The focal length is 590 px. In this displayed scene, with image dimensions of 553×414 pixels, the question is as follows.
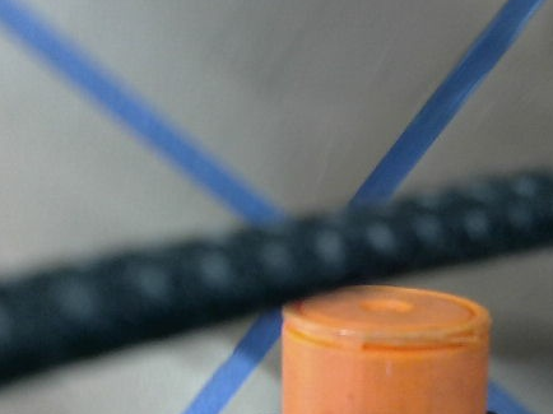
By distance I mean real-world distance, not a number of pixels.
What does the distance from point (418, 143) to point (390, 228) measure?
3.0 centimetres

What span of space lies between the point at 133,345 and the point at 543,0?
18.0 cm

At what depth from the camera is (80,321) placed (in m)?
0.181

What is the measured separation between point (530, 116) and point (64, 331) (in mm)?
161

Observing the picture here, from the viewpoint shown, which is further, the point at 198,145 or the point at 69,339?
the point at 198,145

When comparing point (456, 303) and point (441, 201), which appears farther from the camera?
point (441, 201)

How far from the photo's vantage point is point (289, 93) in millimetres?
200

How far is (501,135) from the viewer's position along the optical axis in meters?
0.193

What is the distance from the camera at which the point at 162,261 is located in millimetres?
202

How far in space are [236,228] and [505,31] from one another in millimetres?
111

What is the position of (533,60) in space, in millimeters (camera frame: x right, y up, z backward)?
(84, 48, -190)

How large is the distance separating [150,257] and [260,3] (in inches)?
3.64

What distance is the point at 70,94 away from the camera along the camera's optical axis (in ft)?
0.685

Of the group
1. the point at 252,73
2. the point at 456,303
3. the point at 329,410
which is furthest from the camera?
the point at 252,73

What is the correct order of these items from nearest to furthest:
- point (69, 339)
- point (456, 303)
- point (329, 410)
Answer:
point (329, 410) < point (456, 303) < point (69, 339)

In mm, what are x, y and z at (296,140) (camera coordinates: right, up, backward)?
(7, 22, -201)

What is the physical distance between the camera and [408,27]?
0.639 ft

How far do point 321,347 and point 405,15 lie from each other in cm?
11.9

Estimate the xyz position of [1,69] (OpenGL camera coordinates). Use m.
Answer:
(-0.092, 0.046, -0.211)

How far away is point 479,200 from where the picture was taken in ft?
0.638

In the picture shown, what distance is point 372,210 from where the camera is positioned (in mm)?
198

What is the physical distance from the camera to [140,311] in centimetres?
19.0

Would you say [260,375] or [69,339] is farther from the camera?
[260,375]
